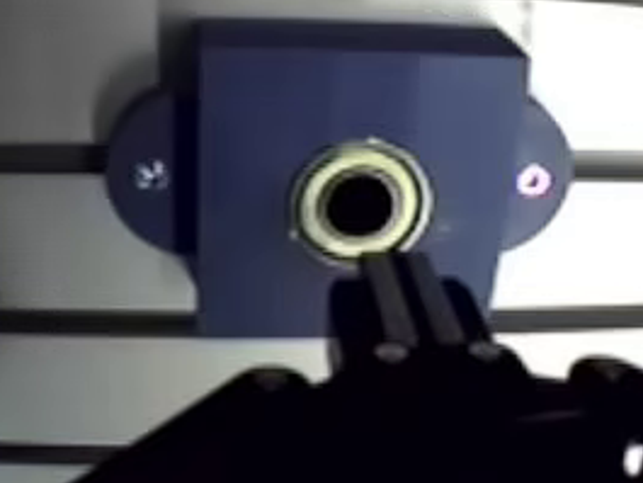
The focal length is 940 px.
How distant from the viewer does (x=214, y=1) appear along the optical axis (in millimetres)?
213

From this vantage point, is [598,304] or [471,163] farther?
[598,304]

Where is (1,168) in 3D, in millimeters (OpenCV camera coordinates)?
(-82, -19, 230)

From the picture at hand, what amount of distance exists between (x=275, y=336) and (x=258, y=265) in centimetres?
2.0

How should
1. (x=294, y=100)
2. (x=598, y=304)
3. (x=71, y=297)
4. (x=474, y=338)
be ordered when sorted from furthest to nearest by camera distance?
1. (x=598, y=304)
2. (x=71, y=297)
3. (x=294, y=100)
4. (x=474, y=338)

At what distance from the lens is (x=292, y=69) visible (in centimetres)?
19.9

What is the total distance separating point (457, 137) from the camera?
8.33 inches

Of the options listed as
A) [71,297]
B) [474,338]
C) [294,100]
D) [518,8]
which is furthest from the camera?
[71,297]

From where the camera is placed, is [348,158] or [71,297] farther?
[71,297]

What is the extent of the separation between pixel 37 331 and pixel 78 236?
0.035m

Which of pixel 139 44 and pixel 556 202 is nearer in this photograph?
pixel 139 44

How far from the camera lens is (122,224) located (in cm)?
22.9

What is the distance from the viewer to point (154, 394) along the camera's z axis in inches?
10.54

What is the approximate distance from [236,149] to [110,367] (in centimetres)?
9.0

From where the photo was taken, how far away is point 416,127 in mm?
209

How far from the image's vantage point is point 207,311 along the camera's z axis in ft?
0.737

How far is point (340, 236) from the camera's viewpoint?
0.714 ft

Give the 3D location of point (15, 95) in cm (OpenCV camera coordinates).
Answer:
(-7.5, -3.6, 21.8)

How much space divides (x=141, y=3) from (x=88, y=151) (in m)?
0.043

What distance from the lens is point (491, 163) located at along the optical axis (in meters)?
0.215

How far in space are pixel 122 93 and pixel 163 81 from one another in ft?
0.035

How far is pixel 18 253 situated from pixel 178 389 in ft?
0.205

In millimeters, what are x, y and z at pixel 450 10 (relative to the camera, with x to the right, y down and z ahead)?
(32, -56, 221)
